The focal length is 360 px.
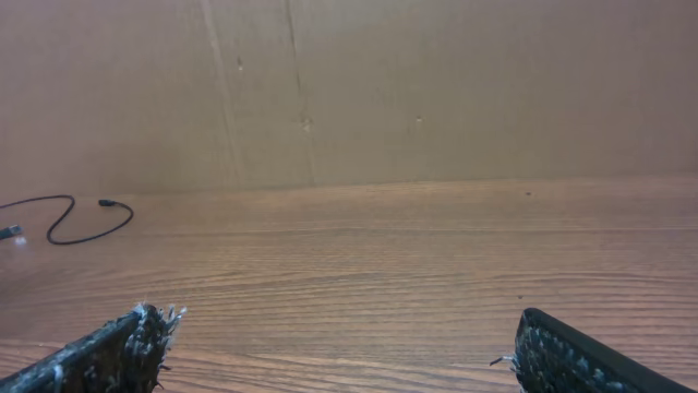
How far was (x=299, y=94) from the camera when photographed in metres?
0.60

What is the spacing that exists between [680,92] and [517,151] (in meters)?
0.23

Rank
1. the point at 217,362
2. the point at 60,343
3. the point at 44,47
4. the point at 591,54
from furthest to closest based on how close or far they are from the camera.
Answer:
the point at 44,47, the point at 591,54, the point at 60,343, the point at 217,362

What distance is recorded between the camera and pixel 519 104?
0.56 metres

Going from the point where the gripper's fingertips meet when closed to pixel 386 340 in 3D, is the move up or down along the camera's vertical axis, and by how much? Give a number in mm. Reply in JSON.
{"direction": "down", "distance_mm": 98}

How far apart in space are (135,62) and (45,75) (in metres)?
0.20

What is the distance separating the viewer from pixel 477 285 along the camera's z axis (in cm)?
37.4

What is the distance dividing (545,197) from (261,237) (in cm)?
43.0

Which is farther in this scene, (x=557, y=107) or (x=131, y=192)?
(x=131, y=192)

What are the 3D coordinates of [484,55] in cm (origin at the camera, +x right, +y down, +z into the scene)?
(21.1, -21.3, 53.5)

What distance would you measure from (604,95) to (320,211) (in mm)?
471

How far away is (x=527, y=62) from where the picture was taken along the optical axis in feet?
1.74

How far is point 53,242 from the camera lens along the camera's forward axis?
0.57m

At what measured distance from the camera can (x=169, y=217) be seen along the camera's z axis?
2.008 ft

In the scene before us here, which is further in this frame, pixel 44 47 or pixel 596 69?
pixel 44 47

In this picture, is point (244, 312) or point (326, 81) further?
point (326, 81)

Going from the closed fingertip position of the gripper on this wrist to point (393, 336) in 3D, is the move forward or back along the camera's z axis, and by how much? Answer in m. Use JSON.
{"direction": "forward", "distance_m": 0.230}

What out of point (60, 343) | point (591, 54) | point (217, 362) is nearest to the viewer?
point (217, 362)

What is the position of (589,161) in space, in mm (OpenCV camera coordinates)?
(398, -56, 573)

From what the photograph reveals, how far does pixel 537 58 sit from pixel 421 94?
0.18 m

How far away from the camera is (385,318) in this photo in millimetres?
347

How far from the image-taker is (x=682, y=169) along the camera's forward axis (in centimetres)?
55.7

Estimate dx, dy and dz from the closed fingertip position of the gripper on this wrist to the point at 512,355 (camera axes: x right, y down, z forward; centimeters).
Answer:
(13.9, 9.9, 19.8)

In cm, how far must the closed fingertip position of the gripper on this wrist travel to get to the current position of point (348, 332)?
25.9

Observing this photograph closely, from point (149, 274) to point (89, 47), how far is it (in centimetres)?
45.0

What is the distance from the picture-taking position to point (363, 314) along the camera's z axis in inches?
13.95

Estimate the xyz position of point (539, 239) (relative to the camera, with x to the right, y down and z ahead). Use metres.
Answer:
(0.239, 0.055, 0.436)
